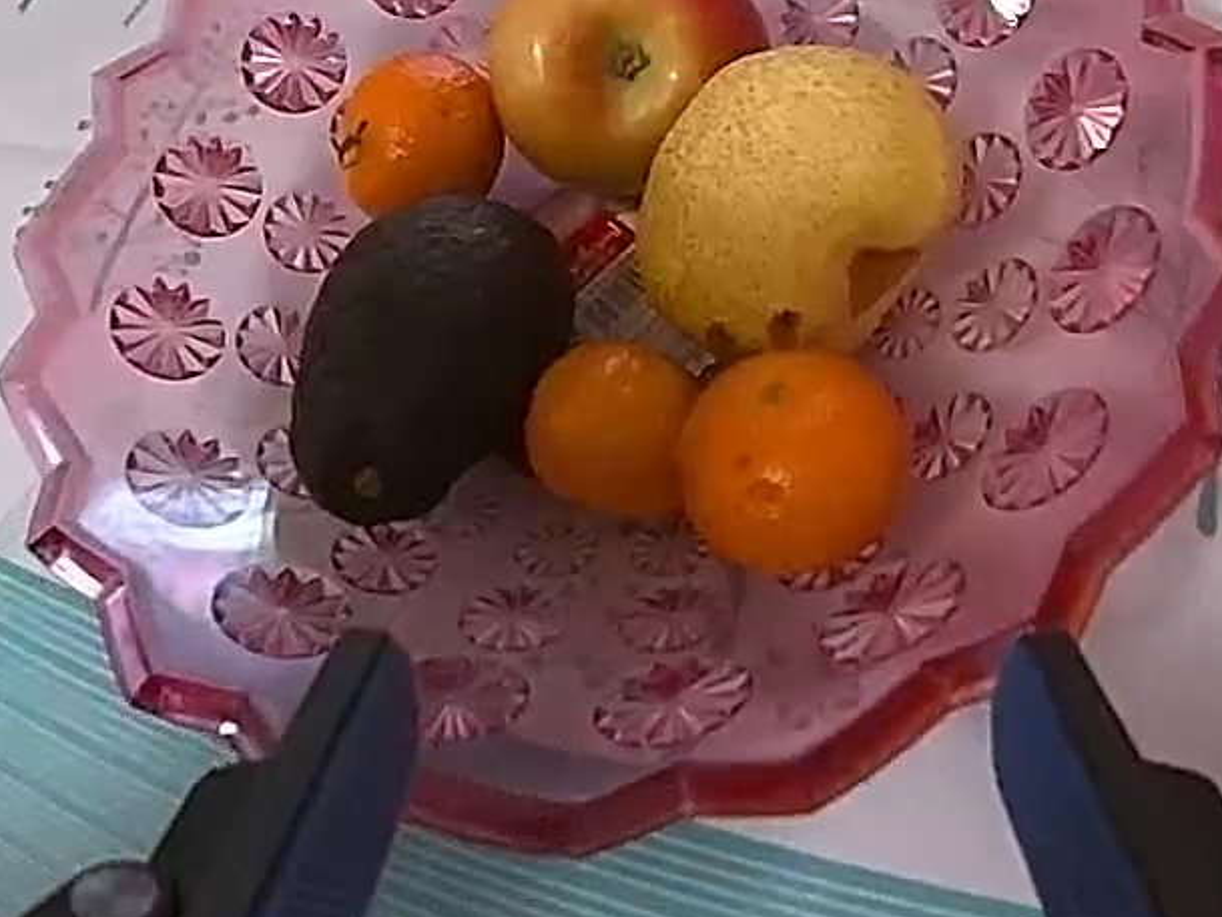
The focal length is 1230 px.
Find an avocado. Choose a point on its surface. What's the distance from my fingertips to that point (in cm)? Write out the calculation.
Where the fingertips would meet: at (713, 671), depth ≈ 12.9 cm
Avocado: at (436, 324), depth ≈ 25.1 cm
Forward = object depth - fingertip depth = 25.1 - 12.9 = 12.2 cm
Right of the fingertips ≈ -5.6 cm
Down from the fingertips ≈ -3.9 cm
Distance = √(forward² + right² + down²) = √(12.2² + (-5.6)² + (-3.9)²) = 14.0 cm
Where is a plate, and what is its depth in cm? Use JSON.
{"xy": [615, 687], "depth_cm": 22.3}
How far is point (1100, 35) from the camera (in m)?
0.262
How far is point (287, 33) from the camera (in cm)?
31.5
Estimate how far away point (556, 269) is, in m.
0.270
